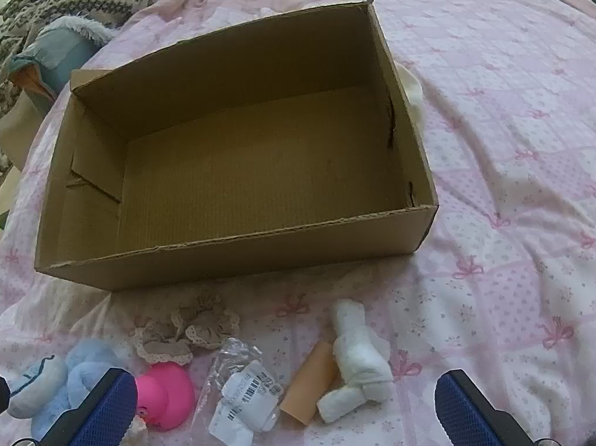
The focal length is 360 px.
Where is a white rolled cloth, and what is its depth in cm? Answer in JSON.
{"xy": [358, 363], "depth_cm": 19.0}
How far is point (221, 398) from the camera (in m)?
0.190
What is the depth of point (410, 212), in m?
0.178
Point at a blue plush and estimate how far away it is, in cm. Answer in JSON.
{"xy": [58, 383], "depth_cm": 21.9}
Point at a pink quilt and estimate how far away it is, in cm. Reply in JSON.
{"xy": [553, 170], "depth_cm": 27.0}
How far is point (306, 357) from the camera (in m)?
0.234
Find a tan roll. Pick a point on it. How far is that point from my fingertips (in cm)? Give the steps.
Where the fingertips would meet: at (291, 370), depth ≈ 12.9 cm
Tan roll: at (311, 383), depth ≈ 20.7 cm
Forward = object depth - fingertip depth = 20.7 - 12.9 = 7.8 cm
Right of the fingertips ≈ 1.3 cm
Down from the fingertips ≈ 3.0 cm
Total distance = sqrt(forward^2 + right^2 + down^2) = sqrt(7.8^2 + 1.3^2 + 3.0^2) = 8.5 cm
